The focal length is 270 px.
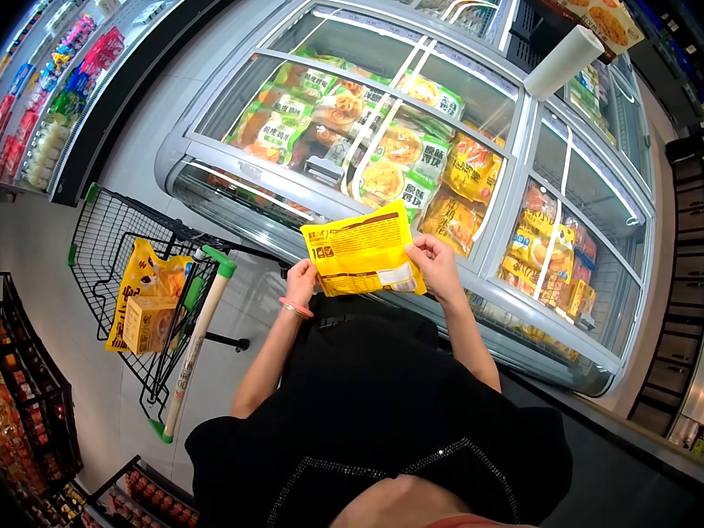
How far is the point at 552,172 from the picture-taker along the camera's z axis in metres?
0.83

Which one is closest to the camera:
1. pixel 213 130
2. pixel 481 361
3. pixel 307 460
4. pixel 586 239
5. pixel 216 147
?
pixel 307 460

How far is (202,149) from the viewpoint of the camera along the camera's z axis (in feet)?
1.72

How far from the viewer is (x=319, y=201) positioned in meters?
0.53

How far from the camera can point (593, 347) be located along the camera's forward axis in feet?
1.83

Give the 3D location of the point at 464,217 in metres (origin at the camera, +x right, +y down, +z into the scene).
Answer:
(0.430, -0.179, 0.968)

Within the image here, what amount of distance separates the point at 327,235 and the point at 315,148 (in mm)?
593

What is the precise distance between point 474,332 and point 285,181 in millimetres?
461

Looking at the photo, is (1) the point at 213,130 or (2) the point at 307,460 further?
(1) the point at 213,130

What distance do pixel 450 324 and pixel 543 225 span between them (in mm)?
751

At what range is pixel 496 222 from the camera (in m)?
0.55

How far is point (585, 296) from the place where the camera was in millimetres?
869

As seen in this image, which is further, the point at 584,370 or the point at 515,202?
the point at 584,370

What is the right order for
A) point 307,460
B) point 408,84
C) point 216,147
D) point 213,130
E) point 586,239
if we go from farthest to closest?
1. point 586,239
2. point 213,130
3. point 408,84
4. point 216,147
5. point 307,460

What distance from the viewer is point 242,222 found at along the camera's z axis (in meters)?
0.71

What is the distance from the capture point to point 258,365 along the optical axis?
1.349 feet

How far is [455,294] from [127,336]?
761mm

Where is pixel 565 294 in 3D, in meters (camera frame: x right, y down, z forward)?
(0.928, 0.132, 0.902)

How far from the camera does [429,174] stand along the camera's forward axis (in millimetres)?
785

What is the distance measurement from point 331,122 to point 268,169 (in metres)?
0.37

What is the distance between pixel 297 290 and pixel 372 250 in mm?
153

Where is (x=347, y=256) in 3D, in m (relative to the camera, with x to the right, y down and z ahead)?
(-0.007, -0.012, 0.465)

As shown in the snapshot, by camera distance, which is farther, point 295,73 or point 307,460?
point 295,73
